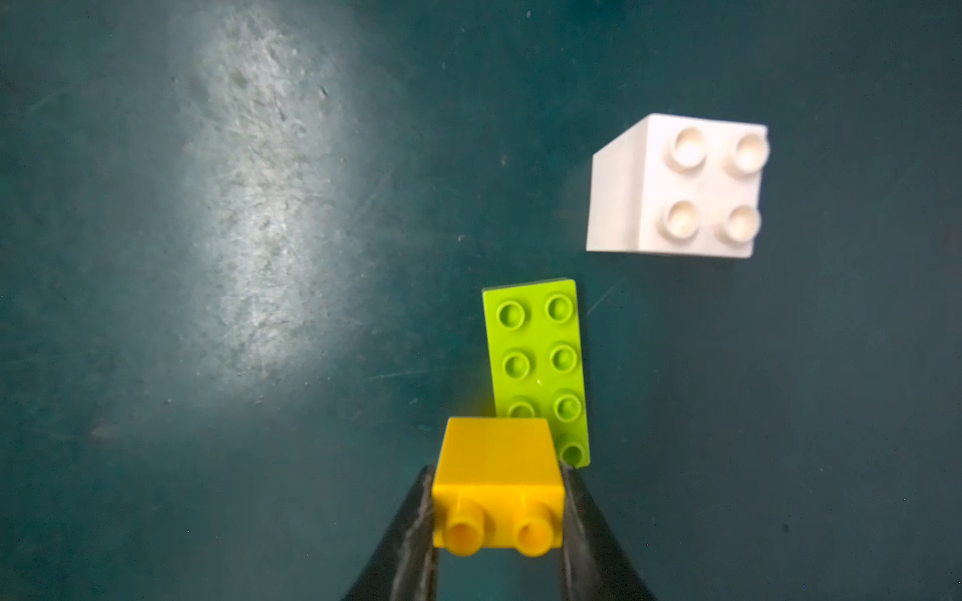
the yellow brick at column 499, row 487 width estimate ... 1.2in
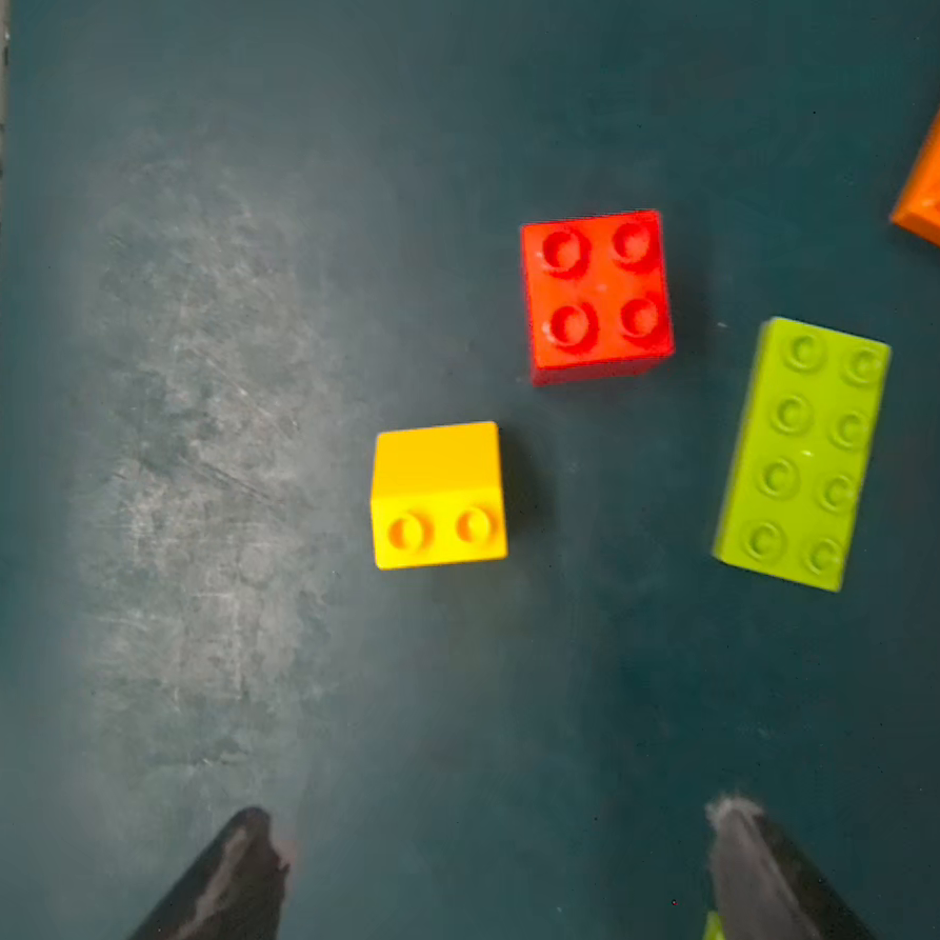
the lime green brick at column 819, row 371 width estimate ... 1.4in
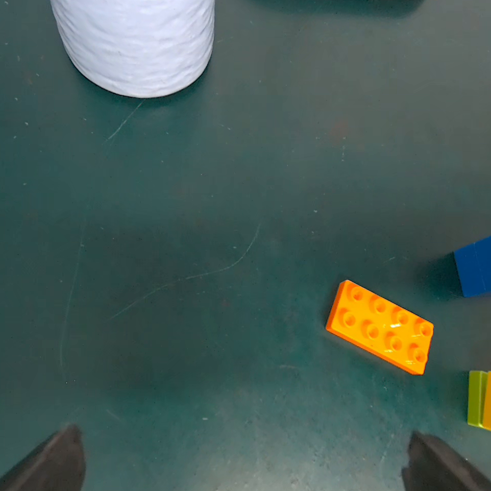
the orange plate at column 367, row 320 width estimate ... 1.3in
